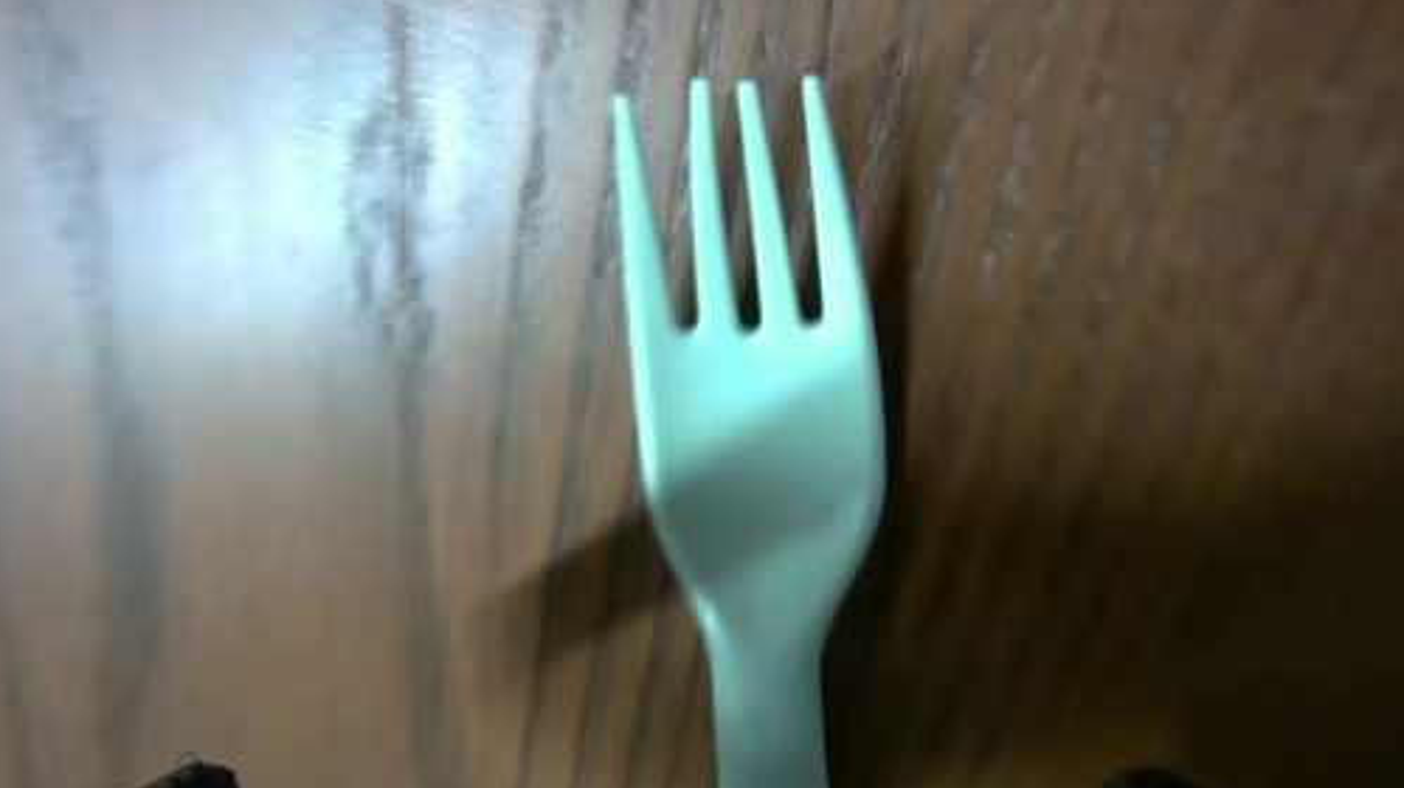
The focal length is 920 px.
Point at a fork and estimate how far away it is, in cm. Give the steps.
Location: (755, 395)
Opposite edges: (665, 548), (872, 528)
Size in the image = √((872 − 665)² + (548 − 528)²) = 208 px
Actual size ≈ 2.3 cm
Depth = focal length × actual size / size in the image = 920 × 2.3 / 208 = 10.2 cm
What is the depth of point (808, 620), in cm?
10.5
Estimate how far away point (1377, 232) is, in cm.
7.8
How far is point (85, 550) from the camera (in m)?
0.13
